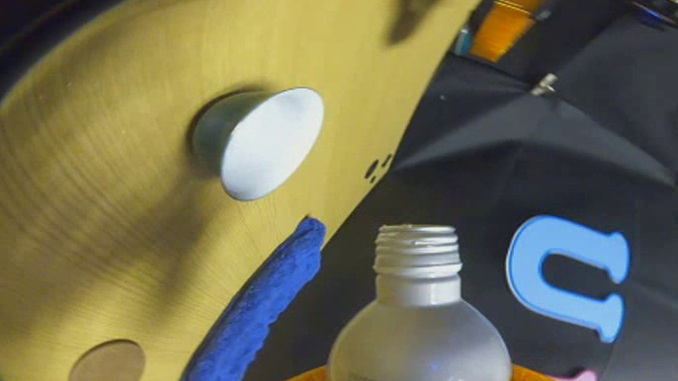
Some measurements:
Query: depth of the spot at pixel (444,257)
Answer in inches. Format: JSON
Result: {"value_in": 3.5}
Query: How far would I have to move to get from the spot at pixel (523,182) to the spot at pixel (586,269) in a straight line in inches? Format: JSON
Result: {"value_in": 10.1}
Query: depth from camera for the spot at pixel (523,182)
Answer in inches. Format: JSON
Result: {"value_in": 23.3}
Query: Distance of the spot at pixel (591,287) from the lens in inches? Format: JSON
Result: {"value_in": 17.3}
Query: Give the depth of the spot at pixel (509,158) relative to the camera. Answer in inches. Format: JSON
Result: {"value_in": 24.3}
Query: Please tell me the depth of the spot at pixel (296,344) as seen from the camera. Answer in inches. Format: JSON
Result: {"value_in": 18.0}
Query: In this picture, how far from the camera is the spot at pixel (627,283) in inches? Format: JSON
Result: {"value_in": 16.8}
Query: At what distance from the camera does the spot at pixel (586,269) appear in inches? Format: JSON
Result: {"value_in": 18.2}
